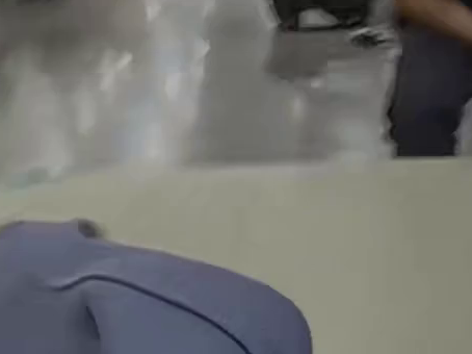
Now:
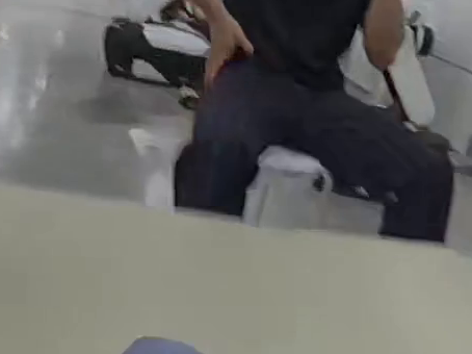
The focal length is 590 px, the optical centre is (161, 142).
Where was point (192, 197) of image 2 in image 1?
[409, 145]
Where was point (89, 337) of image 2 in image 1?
[376, 299]
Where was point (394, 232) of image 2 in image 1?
out of view
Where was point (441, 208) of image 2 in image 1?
out of view
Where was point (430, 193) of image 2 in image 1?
out of view
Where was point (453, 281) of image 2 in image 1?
out of view
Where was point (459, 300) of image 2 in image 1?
out of view
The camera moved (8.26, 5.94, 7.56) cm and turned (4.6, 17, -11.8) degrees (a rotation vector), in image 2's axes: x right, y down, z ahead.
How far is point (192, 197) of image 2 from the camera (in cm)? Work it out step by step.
In image 1: (409, 145)
Lens distortion: too large to triangulate
Depth by eye ~ 115.7 cm
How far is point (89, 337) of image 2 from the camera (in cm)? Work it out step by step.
In image 1: (376, 299)
Lens distortion: too large to triangulate
Depth by eye ~ 59.5 cm
